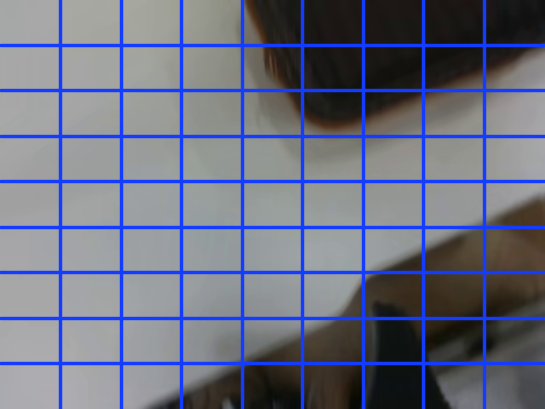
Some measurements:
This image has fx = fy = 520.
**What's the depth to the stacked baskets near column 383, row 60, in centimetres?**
53.1

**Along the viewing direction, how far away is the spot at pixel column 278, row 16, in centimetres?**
46.3

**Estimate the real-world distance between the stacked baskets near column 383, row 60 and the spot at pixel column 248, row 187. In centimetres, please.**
18.9

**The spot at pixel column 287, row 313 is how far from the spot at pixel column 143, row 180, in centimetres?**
20.6

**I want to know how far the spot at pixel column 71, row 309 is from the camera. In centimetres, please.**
52.8

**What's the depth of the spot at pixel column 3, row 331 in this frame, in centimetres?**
52.5

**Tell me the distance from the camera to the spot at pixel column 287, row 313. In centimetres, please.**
52.6

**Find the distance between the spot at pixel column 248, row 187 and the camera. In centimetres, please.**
55.2

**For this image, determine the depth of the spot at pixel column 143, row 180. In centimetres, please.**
55.5

